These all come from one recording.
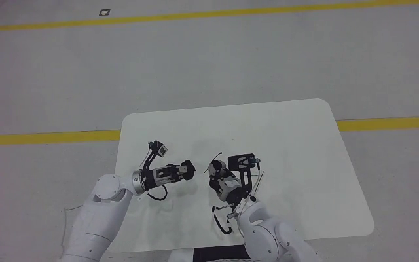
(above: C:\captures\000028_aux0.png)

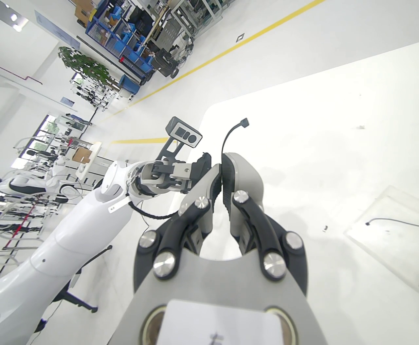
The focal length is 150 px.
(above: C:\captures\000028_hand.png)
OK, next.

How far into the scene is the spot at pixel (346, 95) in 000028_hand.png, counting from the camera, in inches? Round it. 13 inches
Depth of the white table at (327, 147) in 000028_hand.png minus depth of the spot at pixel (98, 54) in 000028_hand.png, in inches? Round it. -148 inches
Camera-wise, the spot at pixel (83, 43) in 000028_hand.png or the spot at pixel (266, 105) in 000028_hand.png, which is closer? The spot at pixel (266, 105) in 000028_hand.png
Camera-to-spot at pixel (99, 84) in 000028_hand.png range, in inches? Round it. 189 inches
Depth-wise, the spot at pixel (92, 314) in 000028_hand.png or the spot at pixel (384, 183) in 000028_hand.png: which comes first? The spot at pixel (384, 183) in 000028_hand.png
